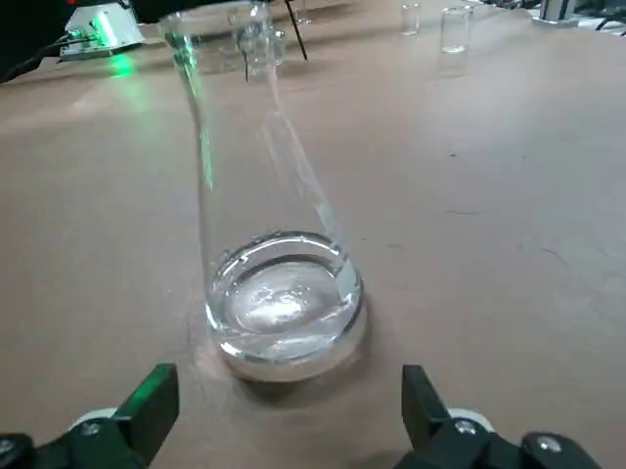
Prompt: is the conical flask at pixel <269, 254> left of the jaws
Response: yes

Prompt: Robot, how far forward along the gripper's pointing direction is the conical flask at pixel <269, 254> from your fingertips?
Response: Roughly 8.5 centimetres.

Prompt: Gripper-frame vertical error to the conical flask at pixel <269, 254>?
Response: Offset is 3.3 centimetres up.

